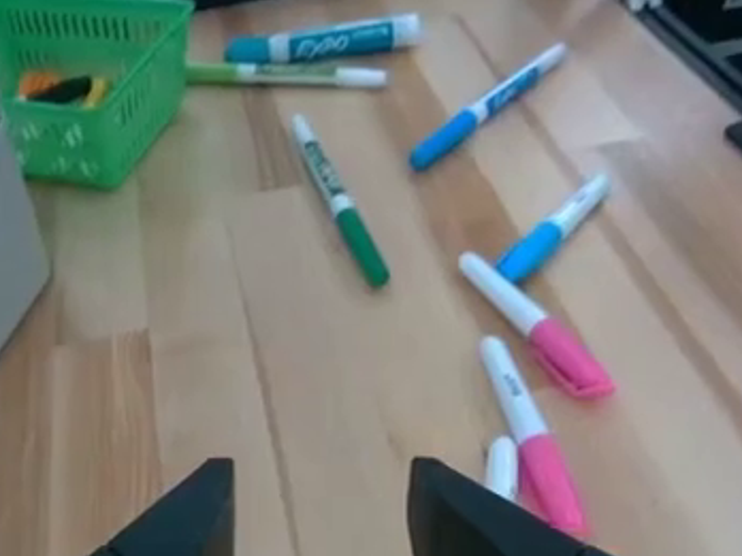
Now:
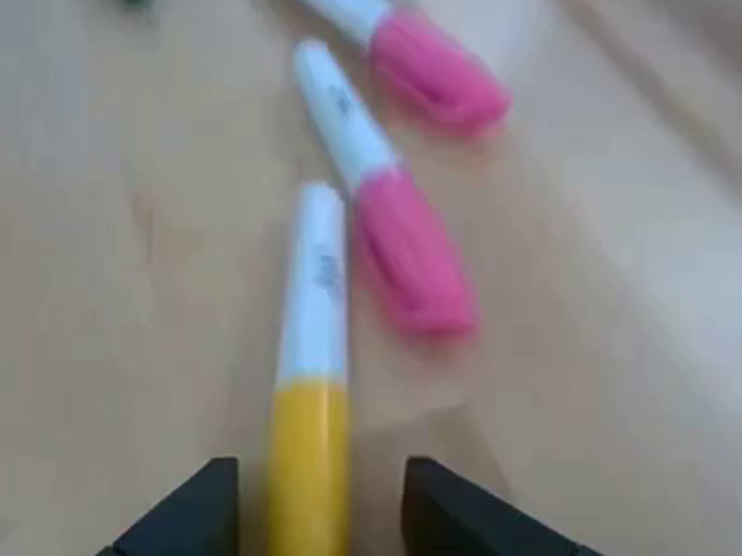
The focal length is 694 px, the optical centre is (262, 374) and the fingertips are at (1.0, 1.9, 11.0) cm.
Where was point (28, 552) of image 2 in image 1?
out of view
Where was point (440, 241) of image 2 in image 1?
[574, 488]
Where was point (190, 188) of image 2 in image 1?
[420, 427]
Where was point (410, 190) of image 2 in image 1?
[556, 452]
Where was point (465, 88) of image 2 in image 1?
[589, 378]
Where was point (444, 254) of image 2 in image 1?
[574, 496]
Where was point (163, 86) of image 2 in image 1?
[398, 353]
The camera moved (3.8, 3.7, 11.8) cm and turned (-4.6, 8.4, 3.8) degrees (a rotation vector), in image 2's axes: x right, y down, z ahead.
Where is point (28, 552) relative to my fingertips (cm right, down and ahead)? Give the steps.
Match in image 1: out of view, so can't triangulate
Depth by eye ~ 10.9 cm
Right of the camera = (x - centre x) * depth / focal length = (28 - 262) * 10.9 / 694 = -3.7 cm
Down from the camera = (y - centre y) * depth / focal length = (552 - 374) * 10.9 / 694 = 2.8 cm
From the fingertips = (right, down, depth) - fingertips = (-3.7, 2.8, 10.9) - (1.0, 1.9, 11.0) = (-4.7, 0.9, -0.1) cm
Between the fingers? maybe
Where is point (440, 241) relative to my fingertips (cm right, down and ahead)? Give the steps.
Match in image 1: (574, 488)
Lens distortion: small
Without the rotation = (574, 488) rotated by (4.6, -8.4, -3.8) degrees = (461, 411)
Shift in y = 411 - 241 = 170 px
Pixels from centre = 411 - 374 = 37 px
Depth = (focal length * move down - pixels from centre * move ahead) / shift = (694 * 3.7 - 37 * 11.8) / 170 = (2567.8 - 436.6) / 170 = 2131.2 / 170 = 12.5 cm
Right of the camera = (x - centre x) * depth / focal length = (440 - 262) * 12.5 / 694 = 3.2 cm
Down from the camera = (y - centre y) * depth / focal length = (241 - 374) * 12.5 / 694 = -2.4 cm
From the fingertips = (right, down, depth) - fingertips = (3.2, -2.4, 12.5) - (1.0, 1.9, 11.0) = (2.2, -4.3, 1.5) cm
Between the fingers? no
